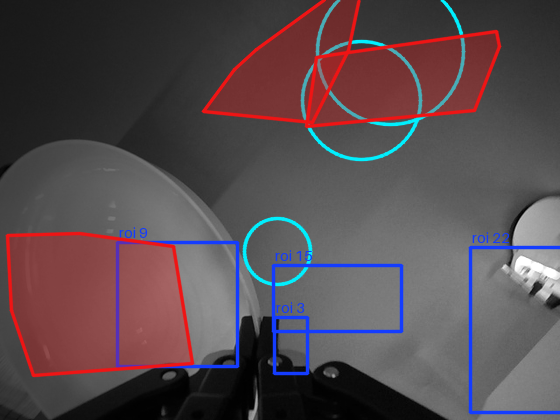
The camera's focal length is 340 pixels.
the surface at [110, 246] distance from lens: 17.6 cm.
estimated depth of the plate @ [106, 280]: 18.3 cm.
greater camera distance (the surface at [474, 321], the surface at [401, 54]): The surface at [474, 321].
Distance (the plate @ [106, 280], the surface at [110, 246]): 2.1 cm.
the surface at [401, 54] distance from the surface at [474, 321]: 54.1 cm.
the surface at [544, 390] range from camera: 74.0 cm.
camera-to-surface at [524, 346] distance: 72.1 cm.
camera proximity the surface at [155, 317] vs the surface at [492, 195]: The surface at [155, 317].
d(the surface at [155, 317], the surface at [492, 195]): 65.5 cm.
